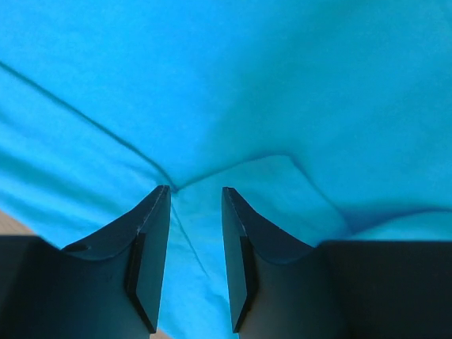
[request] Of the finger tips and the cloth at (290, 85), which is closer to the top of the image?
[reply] the cloth at (290, 85)
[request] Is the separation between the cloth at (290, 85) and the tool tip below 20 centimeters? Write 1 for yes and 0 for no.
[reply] 1
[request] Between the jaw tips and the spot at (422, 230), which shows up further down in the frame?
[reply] the spot at (422, 230)
